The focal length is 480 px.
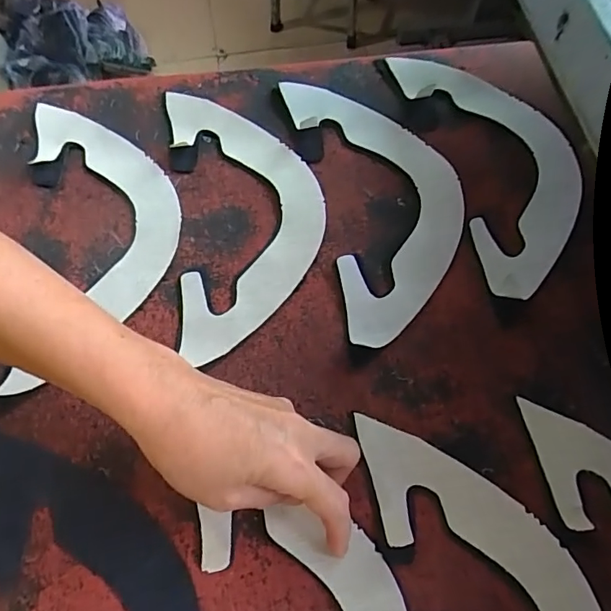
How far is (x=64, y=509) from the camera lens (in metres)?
0.300

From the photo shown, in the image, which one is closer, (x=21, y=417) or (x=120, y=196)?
(x=21, y=417)

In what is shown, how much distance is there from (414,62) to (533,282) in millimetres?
235

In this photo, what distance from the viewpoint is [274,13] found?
5.141 ft

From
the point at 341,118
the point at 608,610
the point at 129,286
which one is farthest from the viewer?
the point at 341,118

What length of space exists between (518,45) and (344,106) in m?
0.186

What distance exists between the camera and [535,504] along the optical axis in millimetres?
299

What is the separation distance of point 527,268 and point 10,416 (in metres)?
0.381

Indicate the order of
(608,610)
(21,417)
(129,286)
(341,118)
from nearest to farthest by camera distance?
(608,610), (21,417), (129,286), (341,118)

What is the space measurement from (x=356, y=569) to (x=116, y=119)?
40.0 centimetres

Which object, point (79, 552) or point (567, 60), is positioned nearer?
point (79, 552)

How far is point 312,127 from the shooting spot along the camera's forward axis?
0.414m

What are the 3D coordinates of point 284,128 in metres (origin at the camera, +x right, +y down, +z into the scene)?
(-0.019, -0.155, 0.424)

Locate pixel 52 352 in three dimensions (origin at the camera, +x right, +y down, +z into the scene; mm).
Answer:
(-123, 23, 235)

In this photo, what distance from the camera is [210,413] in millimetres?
249

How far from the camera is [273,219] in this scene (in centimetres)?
38.6

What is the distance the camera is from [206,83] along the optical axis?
44.7cm

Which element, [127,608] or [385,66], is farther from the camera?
[385,66]

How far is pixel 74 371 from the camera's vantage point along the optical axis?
0.237 m

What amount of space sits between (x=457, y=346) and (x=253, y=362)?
14.5 cm

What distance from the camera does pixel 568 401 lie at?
12.84 inches

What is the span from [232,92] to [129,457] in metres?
0.323

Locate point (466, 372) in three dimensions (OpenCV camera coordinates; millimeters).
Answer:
(112, 47, 336)
